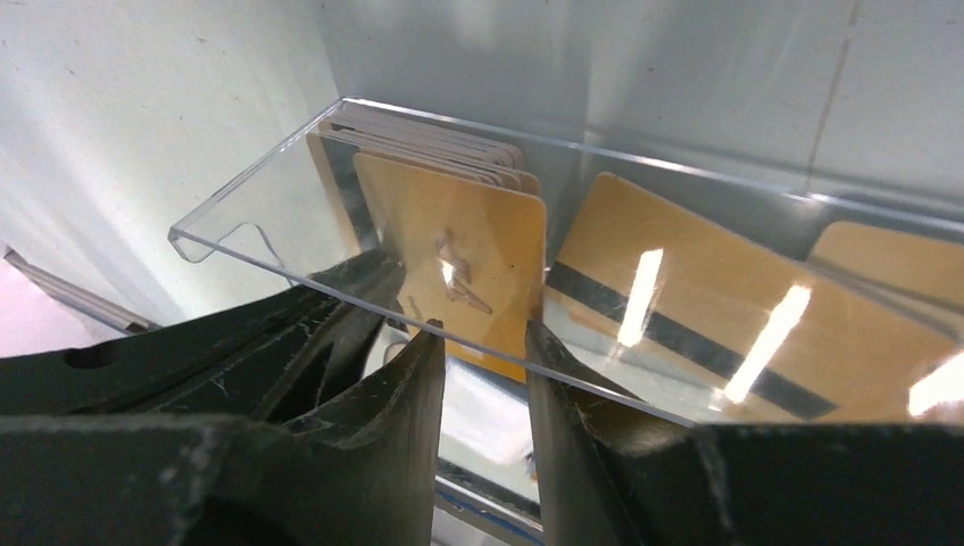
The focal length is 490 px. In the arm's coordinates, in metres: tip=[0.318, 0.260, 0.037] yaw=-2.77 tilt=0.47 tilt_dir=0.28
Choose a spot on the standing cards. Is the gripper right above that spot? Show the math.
Standing cards: pixel (455, 256)
Where the gripper would land: (519, 274)
Offset right in the image ≈ -0.010 m
Offset up in the image ≈ 0.027 m
Image right, in the arm's axes = (cos(yaw), sin(yaw)) = (cos(-2.77), sin(-2.77)) = (-0.932, -0.363)
Image up, in the arm's axes = (-sin(yaw), cos(yaw)) = (0.363, -0.932)
Move = offset right × image right + offset up × image up = -0.010 × (-0.932, -0.363) + 0.027 × (0.363, -0.932) = (0.019, -0.022) m
Goal = tip + move = (0.318, 0.260) + (0.019, -0.022) = (0.337, 0.238) m
Length of the move = √(0.019² + (-0.022)²) = 0.029 m
Lined up (within 0.02 m)? 0.029 ≥ 0.02, so no
